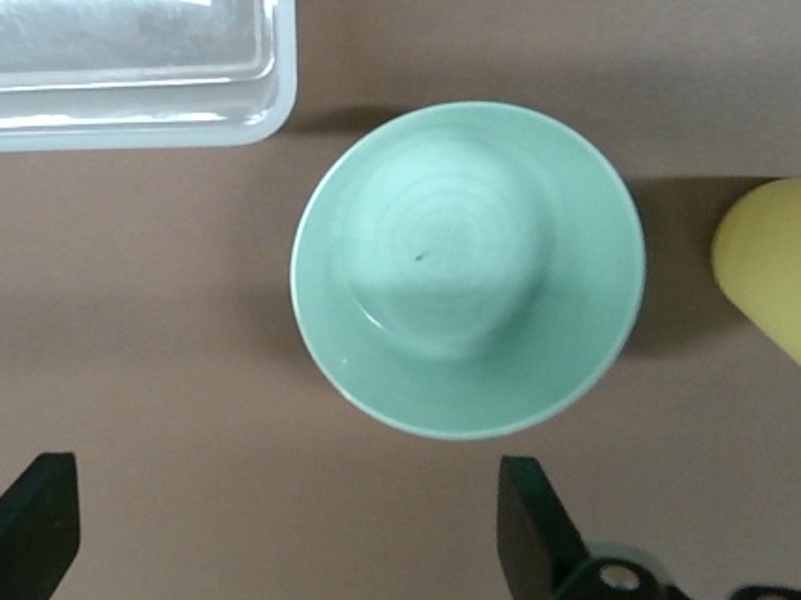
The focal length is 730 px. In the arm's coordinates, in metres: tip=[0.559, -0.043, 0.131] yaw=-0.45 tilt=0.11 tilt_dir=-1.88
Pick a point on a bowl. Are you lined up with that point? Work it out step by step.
Bowl: at (469, 268)
Going straight down, the gripper lands at: (302, 313)
Gap right in the image ≈ 0.067 m
Gap up in the image ≈ 0.018 m
Image right, in the arm's axes = (cos(yaw), sin(yaw)) = (cos(-0.45), sin(-0.45)) = (0.900, -0.435)
Image up, in the arm's axes = (-sin(yaw), cos(yaw)) = (0.435, 0.900)
Move = gap right * image right + gap up * image up = 0.067 * (0.900, -0.435) + 0.018 * (0.435, 0.900) = (0.068, -0.013) m
Goal = tip + move = (0.559, -0.043) + (0.068, -0.013) = (0.627, -0.056) m
Length of the move = sqrt(0.068^2 + (-0.013)^2) = 0.069 m
Lined up (within 0.02 m)? 0.069 >= 0.02, so no
